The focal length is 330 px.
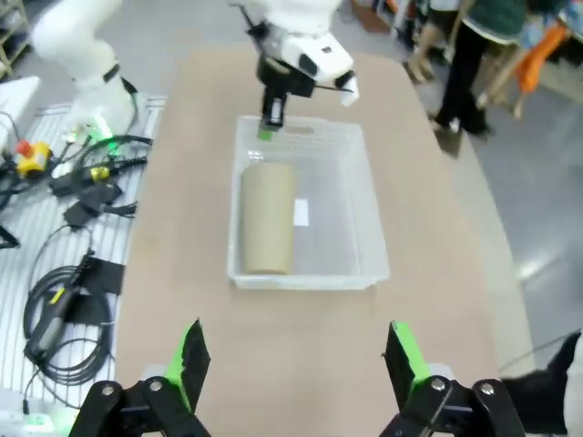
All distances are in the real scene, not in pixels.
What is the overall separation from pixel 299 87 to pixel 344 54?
76 millimetres

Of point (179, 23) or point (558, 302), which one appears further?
point (179, 23)

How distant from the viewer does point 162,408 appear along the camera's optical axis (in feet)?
0.256

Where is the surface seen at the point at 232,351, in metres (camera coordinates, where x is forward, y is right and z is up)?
(0.423, -0.081, -0.163)

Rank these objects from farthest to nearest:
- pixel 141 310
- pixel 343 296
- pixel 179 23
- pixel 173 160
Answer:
1. pixel 179 23
2. pixel 173 160
3. pixel 343 296
4. pixel 141 310

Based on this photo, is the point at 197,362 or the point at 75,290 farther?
the point at 75,290

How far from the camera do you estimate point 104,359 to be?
50.6 cm

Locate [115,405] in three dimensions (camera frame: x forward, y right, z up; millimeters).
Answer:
(76, -50, -49)

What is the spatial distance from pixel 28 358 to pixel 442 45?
2.990 meters

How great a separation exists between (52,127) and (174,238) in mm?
628

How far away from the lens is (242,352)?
0.424m

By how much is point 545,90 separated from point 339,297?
3839mm

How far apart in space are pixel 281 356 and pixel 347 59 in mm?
401

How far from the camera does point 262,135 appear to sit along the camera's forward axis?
530mm

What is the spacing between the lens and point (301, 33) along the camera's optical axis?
34.7cm

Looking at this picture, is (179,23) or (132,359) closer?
(132,359)

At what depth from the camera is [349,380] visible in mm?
421

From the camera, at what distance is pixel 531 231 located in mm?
1690

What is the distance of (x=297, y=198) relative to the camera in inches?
21.65

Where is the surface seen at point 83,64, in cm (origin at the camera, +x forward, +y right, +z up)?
(52.4, -42.9, 34.2)

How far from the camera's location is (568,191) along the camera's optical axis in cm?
194.6

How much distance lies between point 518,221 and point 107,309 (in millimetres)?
2094

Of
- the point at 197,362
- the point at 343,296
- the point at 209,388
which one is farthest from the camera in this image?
the point at 343,296
